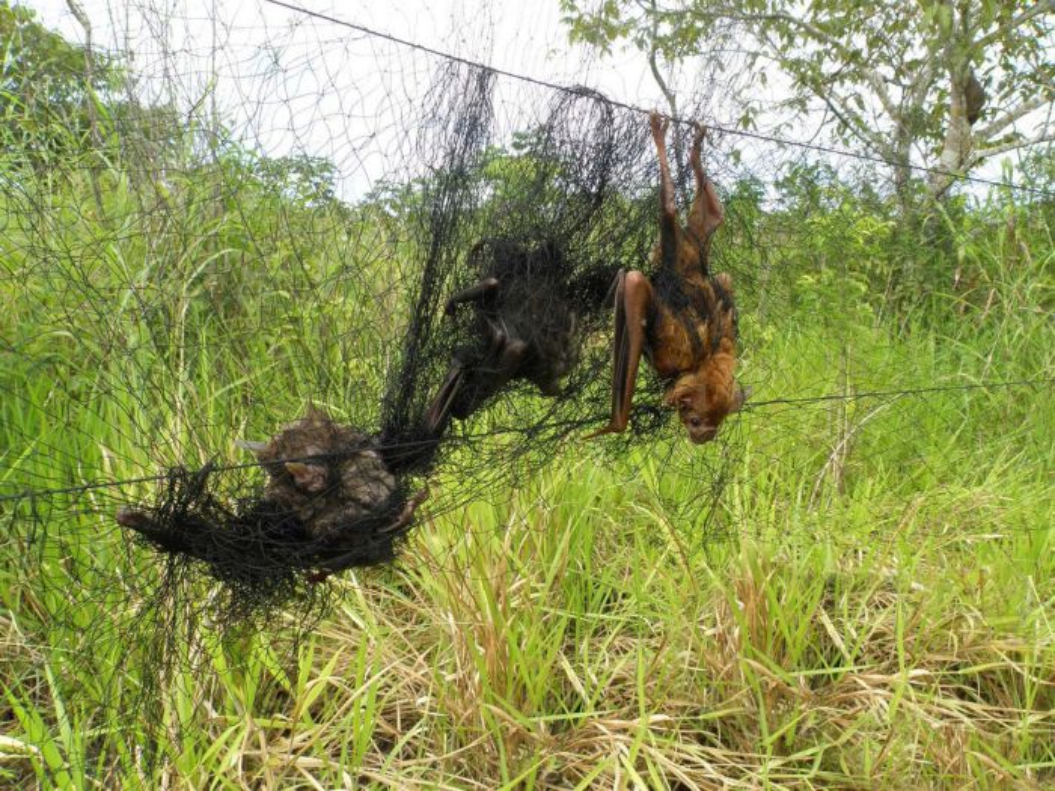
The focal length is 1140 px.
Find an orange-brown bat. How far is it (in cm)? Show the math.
Position in the image: (678, 312)
Edges: (666, 122), (691, 439)
Span in pixels = √((691 − 666)² + (439 − 122)²) = 318 px
Real span ≈ 16.5 cm
Depth = focal length × real span ÷ span in pixels = 1140 × 16.5 ÷ 318 = 59.2 cm
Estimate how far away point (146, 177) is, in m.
0.607
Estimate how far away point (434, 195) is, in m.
0.560
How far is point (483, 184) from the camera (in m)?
0.576
